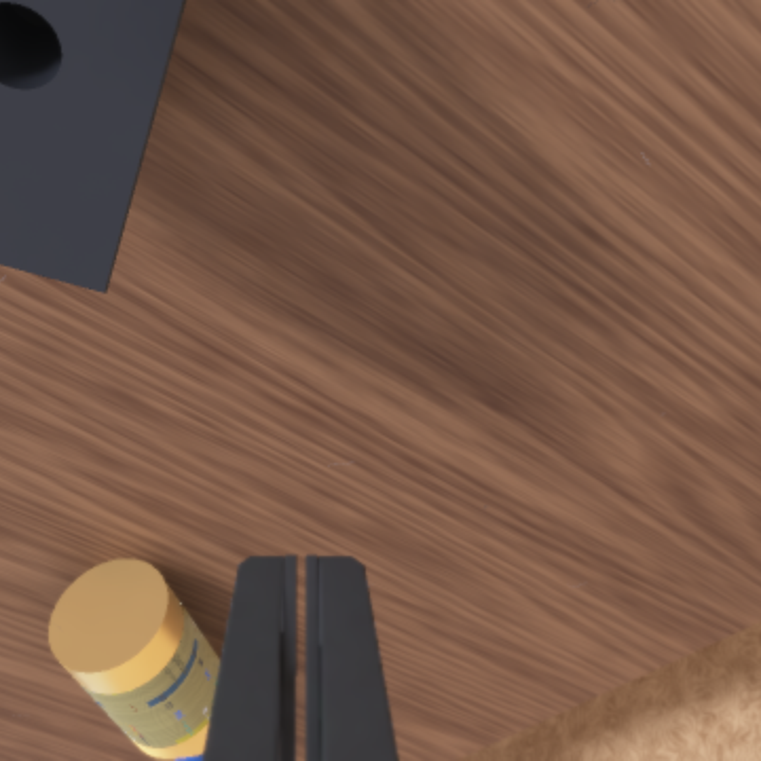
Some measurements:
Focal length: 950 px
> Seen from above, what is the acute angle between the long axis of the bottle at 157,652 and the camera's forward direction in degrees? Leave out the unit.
10
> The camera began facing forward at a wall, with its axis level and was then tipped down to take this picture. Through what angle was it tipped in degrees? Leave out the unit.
45
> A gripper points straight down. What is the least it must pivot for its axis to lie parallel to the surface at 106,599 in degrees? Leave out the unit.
0
